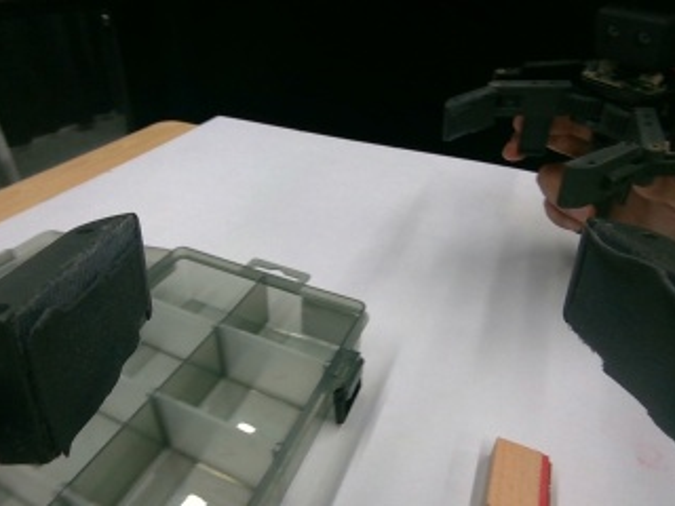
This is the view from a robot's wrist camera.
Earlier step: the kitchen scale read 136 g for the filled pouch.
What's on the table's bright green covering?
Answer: The covering is white, not green; a divided box and a small block are on it.
Looking at this photo, what's the depth of the block at 515,475 (cm)? Leave out the unit.
Answer: 20.5
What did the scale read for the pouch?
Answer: The scale read 136 g for the filled pouch.
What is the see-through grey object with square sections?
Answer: A plastic compartment box
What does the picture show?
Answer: Dark gripper jaws frame a white-covered table with a clear divided box and a small wooden block, while a hand is near another dark gripper device at the upper right.
